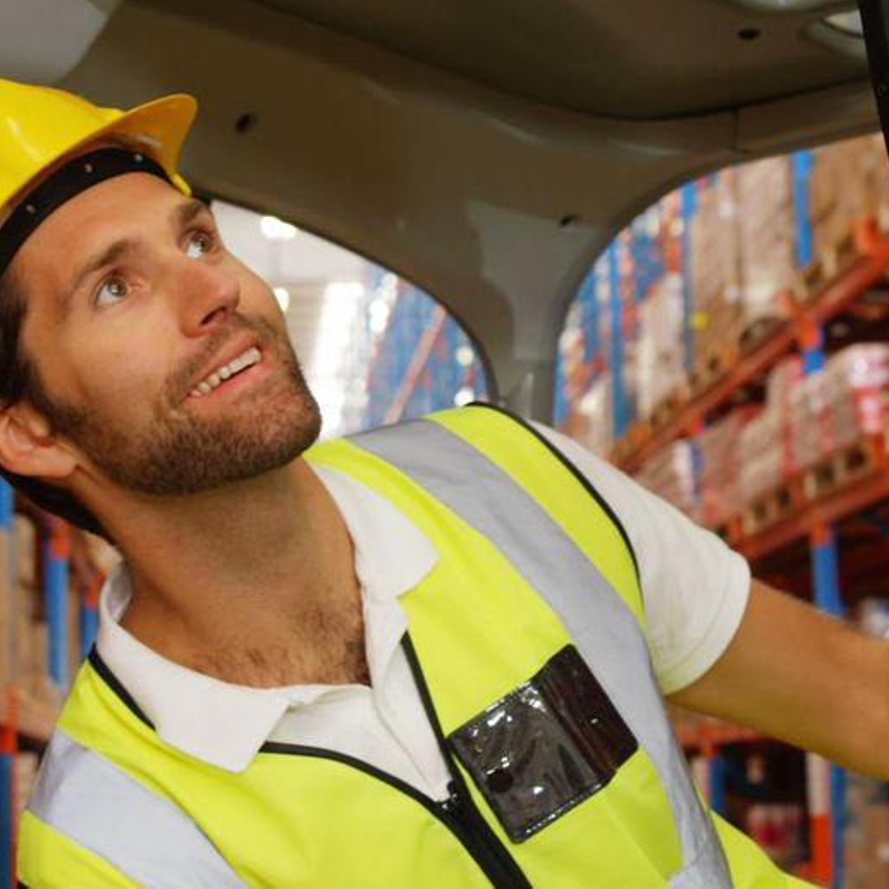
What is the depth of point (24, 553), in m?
8.273
